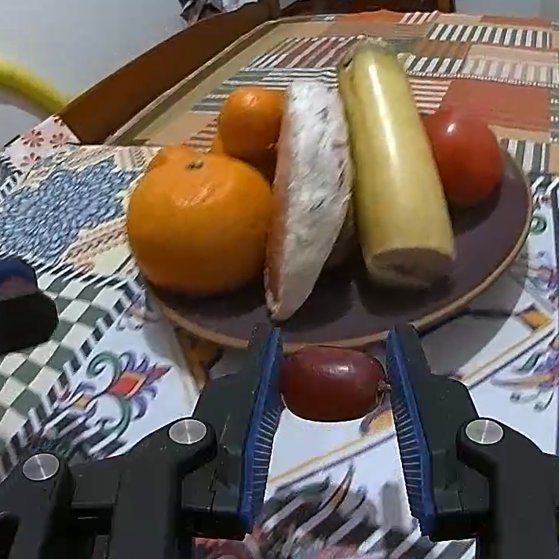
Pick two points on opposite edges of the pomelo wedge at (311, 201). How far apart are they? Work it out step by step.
Physical span ~ 9.0 cm
Edge pixels: (302, 305), (323, 81)
Span in pixels = sqrt((323 - 302)**2 + (305 - 81)**2) = 225 px
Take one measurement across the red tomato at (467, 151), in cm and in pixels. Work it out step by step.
Physical span ~ 4.7 cm
Edge pixels: (455, 107), (482, 202)
Span in pixels = sqrt((482 - 455)**2 + (202 - 107)**2) = 99 px
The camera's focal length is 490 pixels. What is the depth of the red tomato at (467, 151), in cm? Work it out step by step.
Distance = focal length * physical span / span in pixels = 490 * 4.7 / 99 = 23.3 cm
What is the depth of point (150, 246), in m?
0.19
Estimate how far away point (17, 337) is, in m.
0.12
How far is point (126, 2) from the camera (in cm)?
156.3
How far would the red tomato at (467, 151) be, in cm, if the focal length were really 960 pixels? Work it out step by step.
Distance = focal length * physical span / span in pixels = 960 * 4.7 / 99 = 45.6 cm
